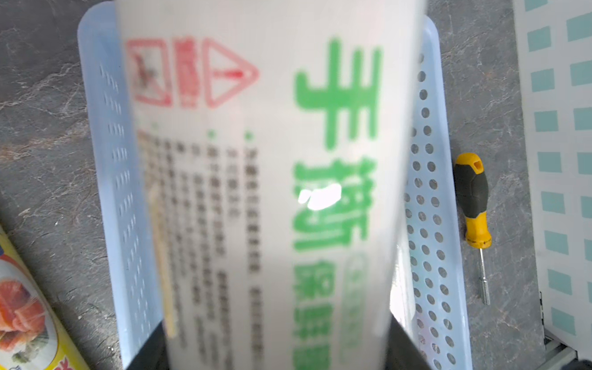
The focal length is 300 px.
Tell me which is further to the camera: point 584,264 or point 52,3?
point 584,264

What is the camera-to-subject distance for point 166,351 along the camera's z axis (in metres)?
0.073

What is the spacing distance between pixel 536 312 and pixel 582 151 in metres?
0.231

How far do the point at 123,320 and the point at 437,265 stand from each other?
0.262 metres

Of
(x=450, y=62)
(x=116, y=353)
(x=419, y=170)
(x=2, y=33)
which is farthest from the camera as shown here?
(x=450, y=62)

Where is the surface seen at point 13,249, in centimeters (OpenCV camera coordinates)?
(-18.2, 3.9, 18.4)

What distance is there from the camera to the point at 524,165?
1.492 feet

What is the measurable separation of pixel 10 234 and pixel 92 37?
14.8 cm

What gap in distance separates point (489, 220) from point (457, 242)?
0.186m

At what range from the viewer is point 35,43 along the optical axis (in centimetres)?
18.8

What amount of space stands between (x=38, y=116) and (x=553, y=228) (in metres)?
0.687

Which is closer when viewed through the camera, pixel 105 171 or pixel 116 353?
pixel 105 171

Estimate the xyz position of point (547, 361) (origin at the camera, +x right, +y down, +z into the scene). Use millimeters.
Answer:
(378, 246, 515)

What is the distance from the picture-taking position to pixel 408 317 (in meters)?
0.309

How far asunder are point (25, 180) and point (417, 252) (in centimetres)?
33.7

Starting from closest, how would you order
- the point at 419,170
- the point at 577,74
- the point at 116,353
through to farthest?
the point at 116,353 < the point at 419,170 < the point at 577,74

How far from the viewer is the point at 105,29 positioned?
14.2cm

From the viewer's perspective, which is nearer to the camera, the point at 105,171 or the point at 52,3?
the point at 105,171

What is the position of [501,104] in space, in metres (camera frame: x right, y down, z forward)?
(0.283, -0.107, 0.423)

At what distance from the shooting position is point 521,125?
1.466ft

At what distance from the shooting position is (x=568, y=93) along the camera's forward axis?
0.461 m

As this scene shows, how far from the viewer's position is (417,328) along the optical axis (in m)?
0.325

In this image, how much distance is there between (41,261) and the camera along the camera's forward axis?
20.6 cm
